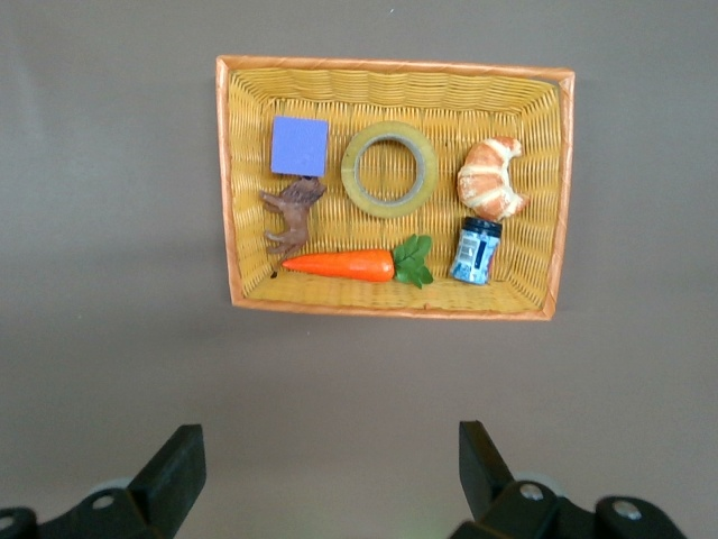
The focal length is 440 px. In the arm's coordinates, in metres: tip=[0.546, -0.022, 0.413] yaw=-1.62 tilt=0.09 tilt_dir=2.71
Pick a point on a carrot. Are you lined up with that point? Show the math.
Carrot: pixel (370, 264)
Where the gripper would land: (359, 257)
Offset right in the image ≈ 0.014 m
Offset up in the image ≈ -0.009 m
Image right, in the arm's axes = (cos(yaw), sin(yaw)) = (cos(-1.62), sin(-1.62)) = (-0.049, -0.999)
Image up, in the arm's axes = (-sin(yaw), cos(yaw)) = (0.999, -0.049)
Move = offset right · image right + offset up · image up = 0.014 · (-0.049, -0.999) + (-0.009) · (0.999, -0.049) = (-0.010, -0.014) m
Goal = tip + move = (0.546, -0.022) + (-0.010, -0.014) = (0.536, -0.036) m
Distance to move = √((-0.010)² + (-0.014)²) = 0.017 m
Lined up (within 0.02 m)? 0.017 < 0.02, so yes
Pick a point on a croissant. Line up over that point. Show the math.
Croissant: pixel (487, 193)
Where the gripper would land: (359, 257)
Offset right in the image ≈ 0.152 m
Offset up in the image ≈ 0.078 m
Image right, in the arm's axes = (cos(yaw), sin(yaw)) = (cos(-1.62), sin(-1.62)) = (-0.049, -0.999)
Image up, in the arm's axes = (-sin(yaw), cos(yaw)) = (0.999, -0.049)
Move = offset right · image right + offset up · image up = 0.152 · (-0.049, -0.999) + 0.078 · (0.999, -0.049) = (0.070, -0.156) m
Goal = tip + move = (0.546, -0.022) + (0.070, -0.156) = (0.616, -0.178) m
Distance to move = √(0.070² + (-0.156)²) = 0.171 m
Lined up before moving (within 0.02 m)? 0.171 ≥ 0.02, so no
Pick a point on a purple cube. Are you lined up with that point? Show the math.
Purple cube: pixel (297, 137)
Where the gripper would land: (359, 257)
Offset right in the image ≈ -0.065 m
Offset up in the image ≈ 0.142 m
Image right, in the arm's axes = (cos(yaw), sin(yaw)) = (cos(-1.62), sin(-1.62)) = (-0.049, -0.999)
Image up, in the arm's axes = (-sin(yaw), cos(yaw)) = (0.999, -0.049)
Move = offset right · image right + offset up · image up = -0.065 · (-0.049, -0.999) + 0.142 · (0.999, -0.049) = (0.145, 0.058) m
Goal = tip + move = (0.546, -0.022) + (0.145, 0.058) = (0.691, 0.036) m
Distance to move = √(0.145² + 0.058²) = 0.156 m
Lined up (within 0.02 m)? 0.156 ≥ 0.02, so no
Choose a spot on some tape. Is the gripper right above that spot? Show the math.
Tape: pixel (399, 131)
Where the gripper would land: (359, 257)
Offset right in the image ≈ 0.049 m
Offset up in the image ≈ 0.149 m
Image right, in the arm's axes = (cos(yaw), sin(yaw)) = (cos(-1.62), sin(-1.62)) = (-0.049, -0.999)
Image up, in the arm's axes = (-sin(yaw), cos(yaw)) = (0.999, -0.049)
Move = offset right · image right + offset up · image up = 0.049 · (-0.049, -0.999) + 0.149 · (0.999, -0.049) = (0.146, -0.056) m
Goal = tip + move = (0.546, -0.022) + (0.146, -0.056) = (0.692, -0.078) m
Distance to move = √(0.146² + (-0.056)²) = 0.156 m
Lined up (within 0.02 m)? 0.156 ≥ 0.02, so no
